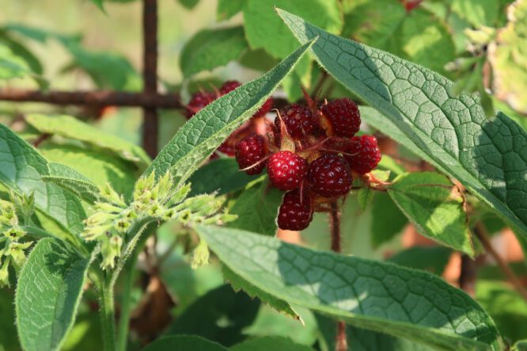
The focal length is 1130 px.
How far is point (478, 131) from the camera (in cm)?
29.7
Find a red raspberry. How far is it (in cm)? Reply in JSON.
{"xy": [330, 176], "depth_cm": 30.1}
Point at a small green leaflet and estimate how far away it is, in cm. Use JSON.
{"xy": [218, 122], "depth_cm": 28.6}
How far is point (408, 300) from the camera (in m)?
0.271
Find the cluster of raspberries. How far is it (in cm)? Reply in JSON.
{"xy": [305, 154], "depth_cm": 31.3}
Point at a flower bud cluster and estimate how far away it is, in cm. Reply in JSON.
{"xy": [147, 207], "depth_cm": 27.9}
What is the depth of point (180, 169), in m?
0.289
